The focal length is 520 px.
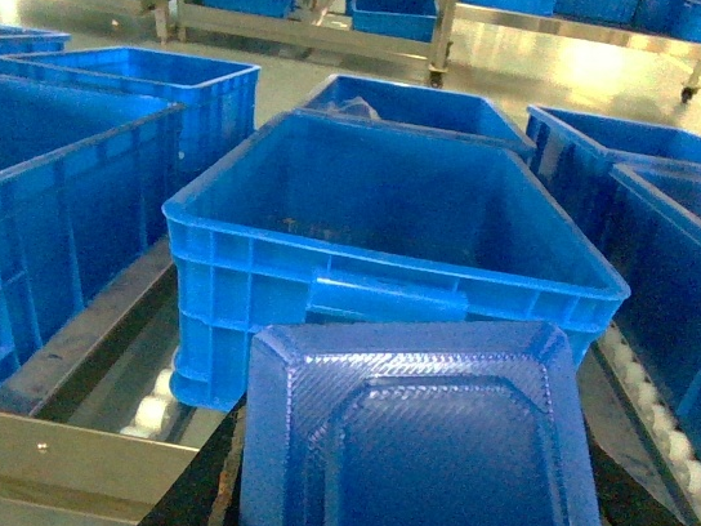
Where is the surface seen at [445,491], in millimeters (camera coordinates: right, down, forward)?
(11, 28, 61)

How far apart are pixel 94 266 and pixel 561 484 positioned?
540mm

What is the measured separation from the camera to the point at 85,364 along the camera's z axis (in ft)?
1.44

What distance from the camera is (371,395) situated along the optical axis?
2.52 inches

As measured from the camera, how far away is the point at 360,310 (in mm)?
337

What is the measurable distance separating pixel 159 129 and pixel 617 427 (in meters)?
0.60

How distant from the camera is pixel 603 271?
37.7cm

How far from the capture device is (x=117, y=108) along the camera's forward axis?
70.5 cm

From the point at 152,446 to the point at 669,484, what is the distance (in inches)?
17.32

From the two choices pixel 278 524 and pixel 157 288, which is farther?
pixel 157 288

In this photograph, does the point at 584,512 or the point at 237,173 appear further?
the point at 237,173

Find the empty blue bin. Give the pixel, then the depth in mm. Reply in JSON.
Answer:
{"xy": [393, 244], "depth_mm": 766}

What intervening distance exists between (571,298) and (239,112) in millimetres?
874

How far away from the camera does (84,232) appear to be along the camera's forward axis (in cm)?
49.8

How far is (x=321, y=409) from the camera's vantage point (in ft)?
0.21

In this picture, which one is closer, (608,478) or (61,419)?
(608,478)

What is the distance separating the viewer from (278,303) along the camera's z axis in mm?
360

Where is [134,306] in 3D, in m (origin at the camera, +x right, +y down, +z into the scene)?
(-0.213, 0.043, 0.511)
